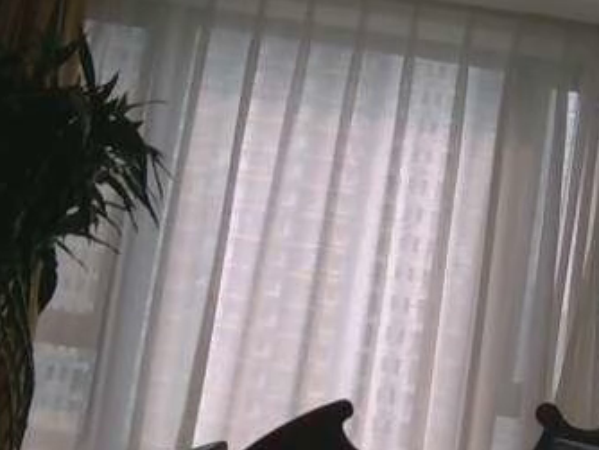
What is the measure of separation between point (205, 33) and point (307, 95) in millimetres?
449

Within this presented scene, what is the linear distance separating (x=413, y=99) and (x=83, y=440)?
5.540 feet

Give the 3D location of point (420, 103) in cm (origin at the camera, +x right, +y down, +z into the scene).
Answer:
(44.3, -44.0, 259.5)

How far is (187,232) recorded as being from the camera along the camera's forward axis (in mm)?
2577

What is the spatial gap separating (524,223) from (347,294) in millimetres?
685

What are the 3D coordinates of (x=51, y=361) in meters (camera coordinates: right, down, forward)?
(-0.879, 0.488, 2.547)

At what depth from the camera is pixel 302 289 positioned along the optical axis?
2.504 metres

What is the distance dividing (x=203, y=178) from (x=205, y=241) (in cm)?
22.9

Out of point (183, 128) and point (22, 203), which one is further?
point (183, 128)

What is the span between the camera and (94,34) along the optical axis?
2711 millimetres

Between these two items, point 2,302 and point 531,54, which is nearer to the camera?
point 2,302

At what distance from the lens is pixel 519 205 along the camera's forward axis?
2.498 m

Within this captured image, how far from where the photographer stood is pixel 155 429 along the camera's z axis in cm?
245.6

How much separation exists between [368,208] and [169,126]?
78.5cm

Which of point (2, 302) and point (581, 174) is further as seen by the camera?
point (581, 174)

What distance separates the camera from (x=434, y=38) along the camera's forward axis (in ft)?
8.641

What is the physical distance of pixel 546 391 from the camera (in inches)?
93.02

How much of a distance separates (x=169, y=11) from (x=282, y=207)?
0.852 meters

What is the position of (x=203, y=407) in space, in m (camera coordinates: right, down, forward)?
(-0.334, 0.641, 2.454)

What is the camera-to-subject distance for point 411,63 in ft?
8.610

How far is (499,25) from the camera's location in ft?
8.600
